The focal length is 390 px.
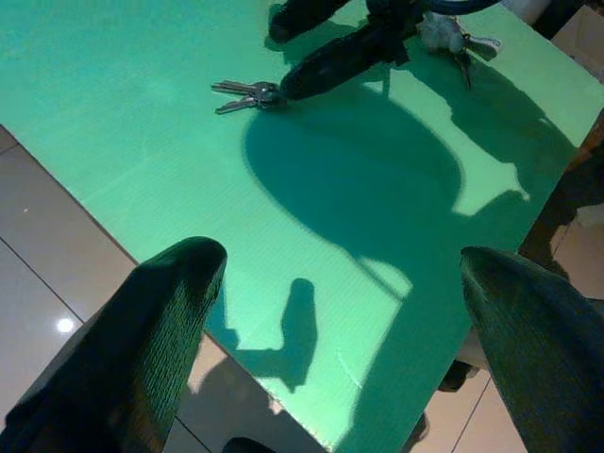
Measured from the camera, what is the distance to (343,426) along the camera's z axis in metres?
0.200

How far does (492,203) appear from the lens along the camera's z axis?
11.35 inches

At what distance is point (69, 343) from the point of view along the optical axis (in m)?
0.063

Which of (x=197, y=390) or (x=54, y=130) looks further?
(x=197, y=390)

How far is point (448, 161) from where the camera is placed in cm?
29.5

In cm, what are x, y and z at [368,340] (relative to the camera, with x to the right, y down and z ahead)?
(3.6, 6.6, 22.1)

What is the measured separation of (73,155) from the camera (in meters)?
0.223

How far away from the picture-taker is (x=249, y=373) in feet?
0.657

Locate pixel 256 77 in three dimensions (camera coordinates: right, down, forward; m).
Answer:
(-0.036, -0.108, 0.280)

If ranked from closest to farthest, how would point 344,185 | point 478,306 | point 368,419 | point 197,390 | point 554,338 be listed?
point 554,338
point 478,306
point 368,419
point 344,185
point 197,390

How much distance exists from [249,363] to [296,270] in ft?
0.192

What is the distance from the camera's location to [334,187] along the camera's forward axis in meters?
0.258

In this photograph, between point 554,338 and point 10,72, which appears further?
point 10,72

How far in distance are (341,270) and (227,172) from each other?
3.70 inches

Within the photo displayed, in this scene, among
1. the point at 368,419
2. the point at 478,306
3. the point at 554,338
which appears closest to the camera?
the point at 554,338

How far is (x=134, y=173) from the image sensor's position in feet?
0.745

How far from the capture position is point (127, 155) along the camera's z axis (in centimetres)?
23.1

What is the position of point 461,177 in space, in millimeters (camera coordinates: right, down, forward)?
(118, -36, 291)

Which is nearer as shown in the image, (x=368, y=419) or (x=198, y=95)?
(x=368, y=419)

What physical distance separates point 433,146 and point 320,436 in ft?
0.715

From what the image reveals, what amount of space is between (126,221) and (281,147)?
0.108 m

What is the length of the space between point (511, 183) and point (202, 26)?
0.881 ft
